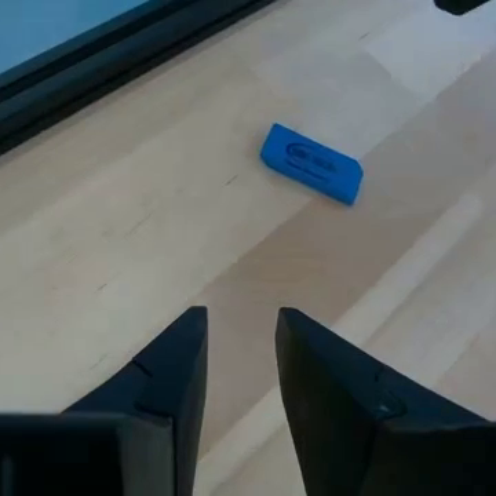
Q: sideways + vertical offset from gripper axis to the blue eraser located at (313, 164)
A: 41mm right, 23mm up.
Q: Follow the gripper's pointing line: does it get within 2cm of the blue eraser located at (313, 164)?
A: No.
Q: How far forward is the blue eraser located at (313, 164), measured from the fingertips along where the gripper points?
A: 110mm.
